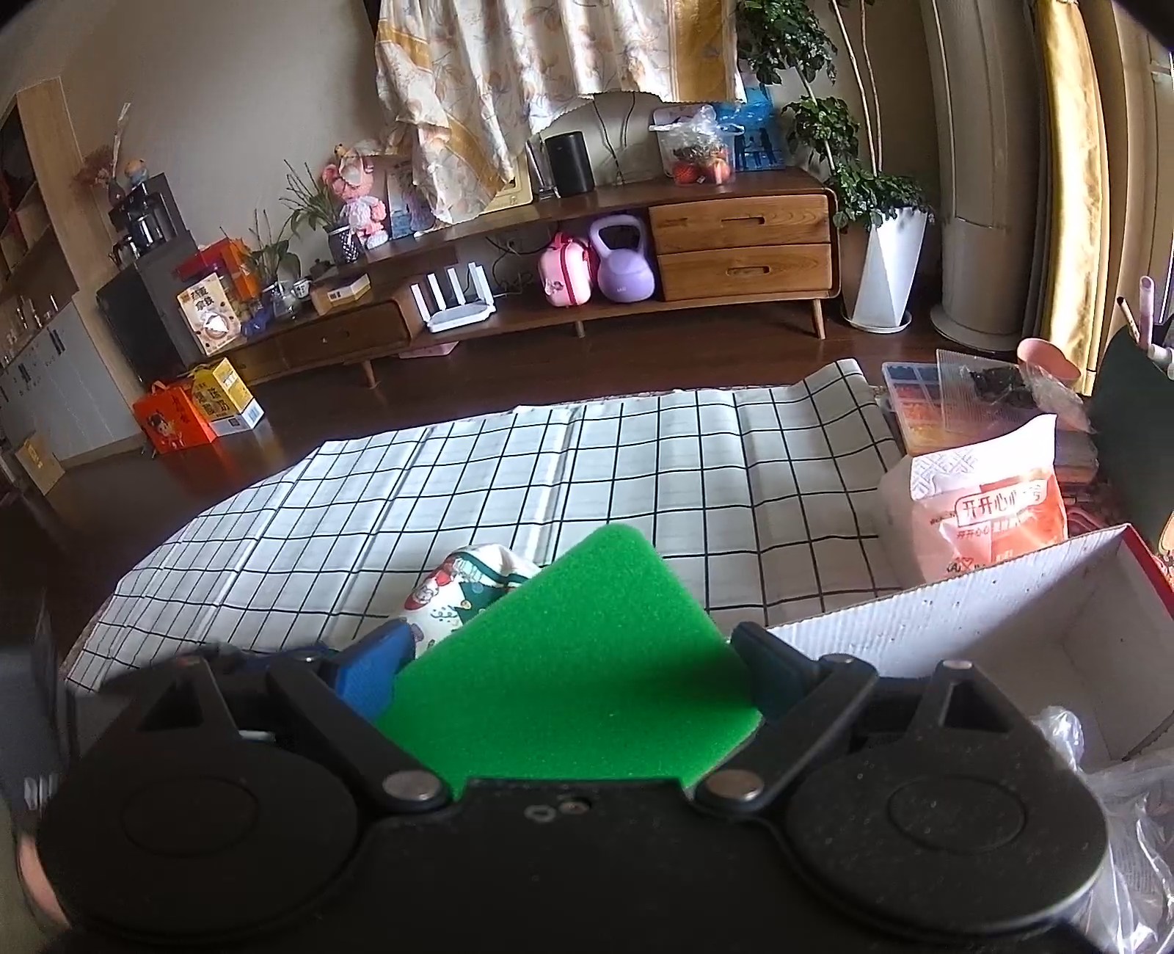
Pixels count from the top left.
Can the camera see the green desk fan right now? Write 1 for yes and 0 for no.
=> 0
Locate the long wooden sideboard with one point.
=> <740, 243>
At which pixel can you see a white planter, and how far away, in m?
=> <888, 257>, 1.23m
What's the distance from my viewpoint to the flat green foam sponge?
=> 0.11m.
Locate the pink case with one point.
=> <565, 267>
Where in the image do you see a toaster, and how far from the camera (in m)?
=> Not found.
